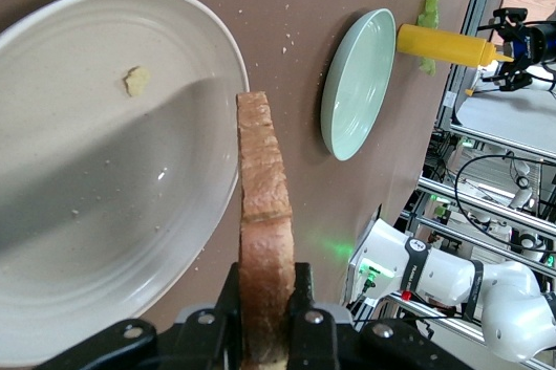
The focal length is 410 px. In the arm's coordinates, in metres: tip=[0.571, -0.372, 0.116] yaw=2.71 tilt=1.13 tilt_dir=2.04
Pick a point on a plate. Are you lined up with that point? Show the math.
Plate: at (94, 190)
Going straight down, the gripper lands at: (82, 183)
Offset right in the picture ≈ 0.004 m
Offset up in the picture ≈ -0.009 m
Picture right, in the arm's axes = (cos(yaw), sin(yaw)) = (cos(2.71), sin(2.71)) = (-0.908, 0.418)
Picture up, in the arm's axes = (-sin(yaw), cos(yaw)) = (-0.418, -0.908)
Move = offset right × picture right + offset up × picture up = 0.004 × (-0.908, 0.418) + (-0.009) × (-0.418, -0.908) = (0.000, 0.010) m
Goal = tip + move = (0.571, -0.372) + (0.000, 0.010) = (0.571, -0.362) m
Distance to move = √(0.000² + 0.010²) = 0.010 m
Lined up (within 0.02 m)? 0.010 < 0.02, so yes
